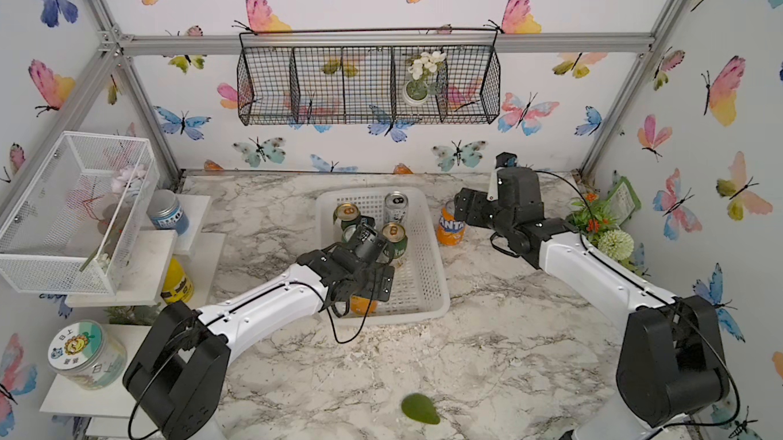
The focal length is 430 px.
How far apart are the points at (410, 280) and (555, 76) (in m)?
0.601
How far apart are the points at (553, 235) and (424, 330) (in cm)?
39.9
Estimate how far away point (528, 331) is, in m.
0.938
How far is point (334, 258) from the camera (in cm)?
68.7
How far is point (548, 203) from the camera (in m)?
1.175
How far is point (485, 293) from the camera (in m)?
0.995
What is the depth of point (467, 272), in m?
1.030
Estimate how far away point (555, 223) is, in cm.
67.2
